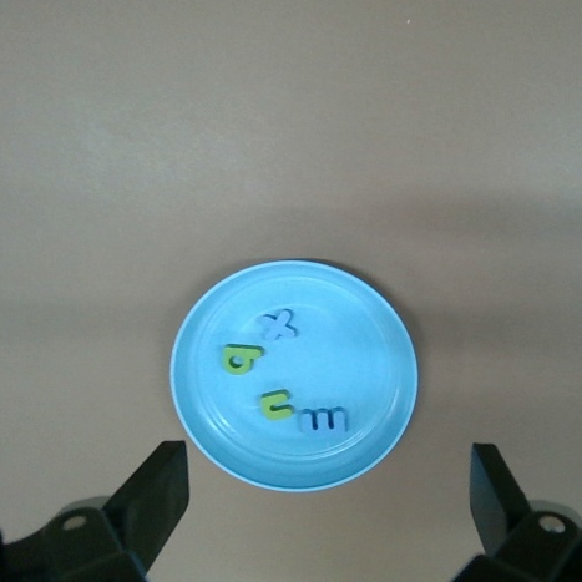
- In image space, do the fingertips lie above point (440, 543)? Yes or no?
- Yes.
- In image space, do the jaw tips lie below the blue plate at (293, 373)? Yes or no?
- Yes.
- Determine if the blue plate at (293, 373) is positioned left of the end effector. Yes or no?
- Yes
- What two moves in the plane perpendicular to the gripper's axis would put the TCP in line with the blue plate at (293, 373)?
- Move 46 mm to the left and 32 mm down.
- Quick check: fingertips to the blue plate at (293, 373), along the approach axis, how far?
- The blue plate at (293, 373) is 245 mm ahead.
